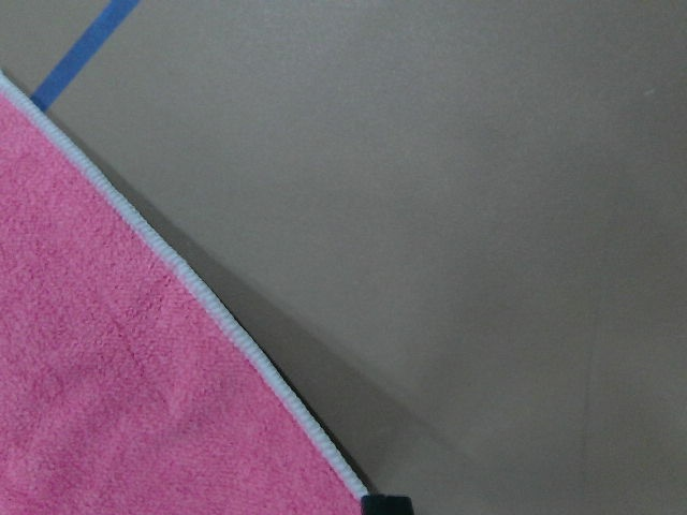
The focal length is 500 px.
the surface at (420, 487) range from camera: 6.9 in
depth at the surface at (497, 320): 6.7 in
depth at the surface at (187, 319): 7.6 in
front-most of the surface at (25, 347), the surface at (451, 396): The surface at (451, 396)
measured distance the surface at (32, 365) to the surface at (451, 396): 6.8 in
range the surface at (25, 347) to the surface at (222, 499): 4.2 in
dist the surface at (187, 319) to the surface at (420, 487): 4.2 in
